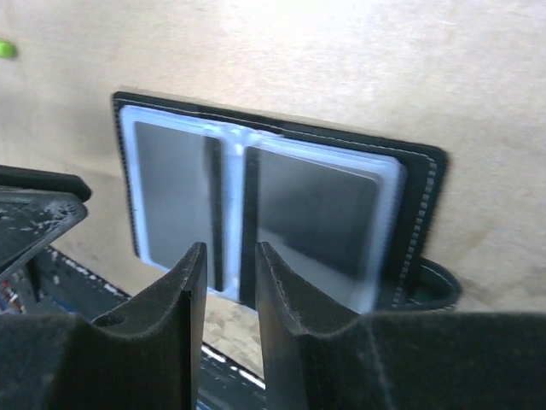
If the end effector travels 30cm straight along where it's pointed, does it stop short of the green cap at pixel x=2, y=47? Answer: no
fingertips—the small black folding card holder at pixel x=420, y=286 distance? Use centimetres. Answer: The gap between the jaw tips and the small black folding card holder at pixel x=420, y=286 is about 7.3cm.
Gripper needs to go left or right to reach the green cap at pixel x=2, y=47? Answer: To bring the tool in line with the green cap at pixel x=2, y=47, nudge it left.
